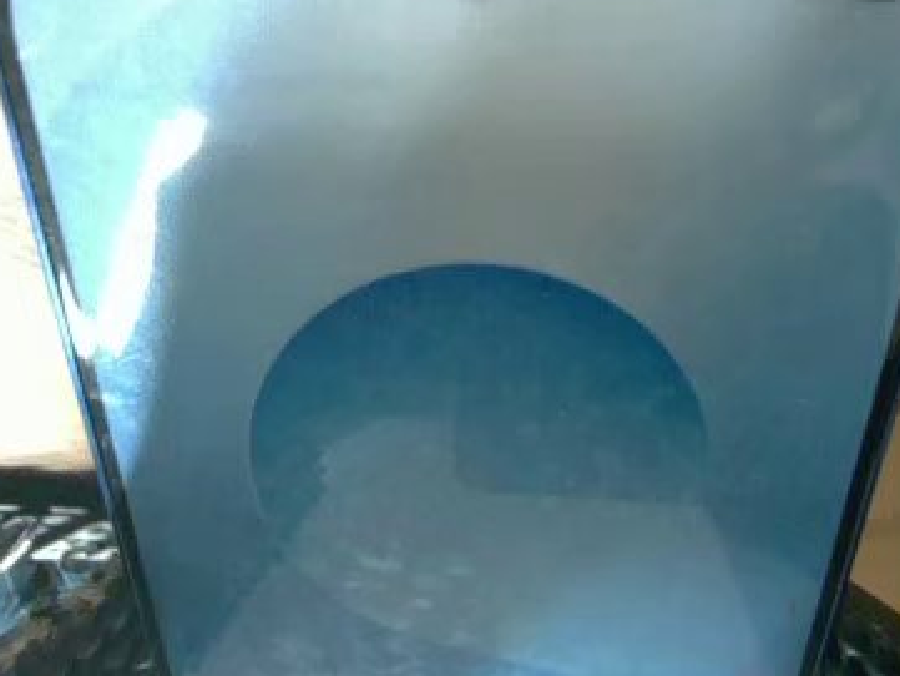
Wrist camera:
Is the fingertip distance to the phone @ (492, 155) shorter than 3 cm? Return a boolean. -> false
